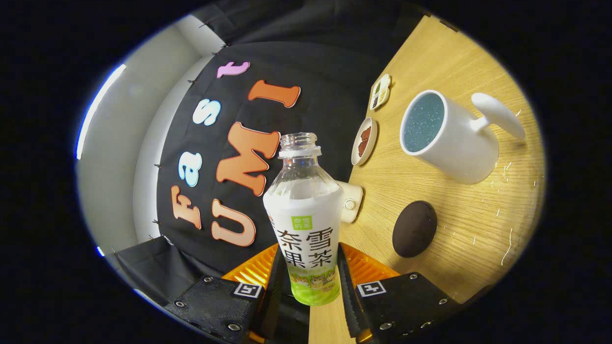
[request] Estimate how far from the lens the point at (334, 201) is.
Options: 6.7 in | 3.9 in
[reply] 3.9 in
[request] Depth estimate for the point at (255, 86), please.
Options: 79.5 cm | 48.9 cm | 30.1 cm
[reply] 79.5 cm
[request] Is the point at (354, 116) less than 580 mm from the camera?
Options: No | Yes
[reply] No
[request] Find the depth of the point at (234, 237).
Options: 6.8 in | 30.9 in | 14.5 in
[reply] 30.9 in
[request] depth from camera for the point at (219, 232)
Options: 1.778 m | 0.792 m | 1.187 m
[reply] 0.792 m
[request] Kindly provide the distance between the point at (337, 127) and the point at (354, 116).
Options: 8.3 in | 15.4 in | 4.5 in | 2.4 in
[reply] 4.5 in
